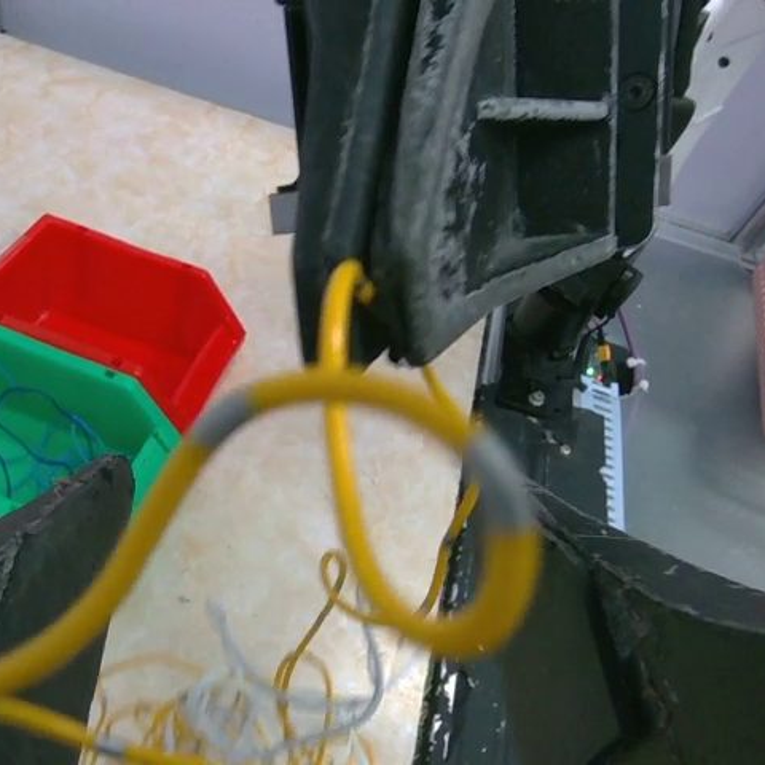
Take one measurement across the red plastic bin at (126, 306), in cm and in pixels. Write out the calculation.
True size ≈ 18.3 cm
Opposite edges: (8, 249), (225, 367)
Size in pixels = √((225 - 8)² + (367 - 249)²) = 247 px
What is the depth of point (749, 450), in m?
0.623
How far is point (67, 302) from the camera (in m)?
0.579
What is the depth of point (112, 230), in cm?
66.0
